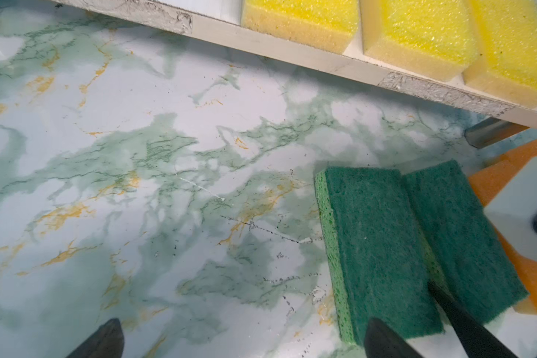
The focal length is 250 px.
If this image were a map with north pointing up, which of the yellow sponge near (309,14) or the green sponge near (368,222) would lie further north?
(A) the yellow sponge
(B) the green sponge
A
Sliding a ruler held flat across the picture from its top edge downward, which of the green sponge near (368,222) or the yellow sponge near (309,14) does the ruler reach first?
(A) the green sponge
(B) the yellow sponge
B
